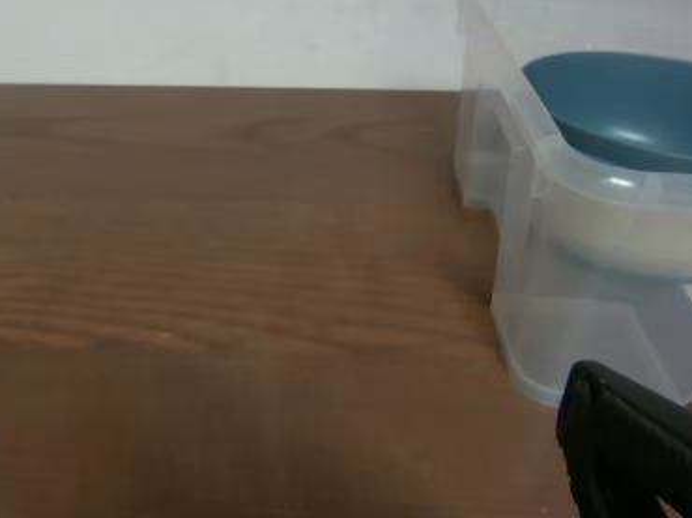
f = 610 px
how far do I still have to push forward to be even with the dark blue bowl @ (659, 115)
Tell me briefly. 33.2 centimetres.
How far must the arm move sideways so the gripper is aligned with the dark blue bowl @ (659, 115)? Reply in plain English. Roughly 28.3 centimetres to the right for the dark blue bowl @ (659, 115).
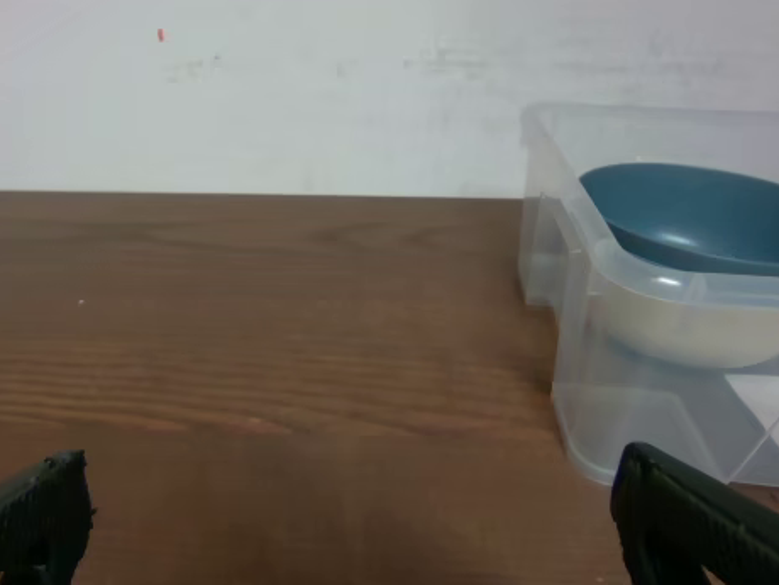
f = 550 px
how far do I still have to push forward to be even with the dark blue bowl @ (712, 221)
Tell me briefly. 32.9 centimetres.
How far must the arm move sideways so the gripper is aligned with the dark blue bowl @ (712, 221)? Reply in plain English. Roughly 28.7 centimetres to the right for the dark blue bowl @ (712, 221).
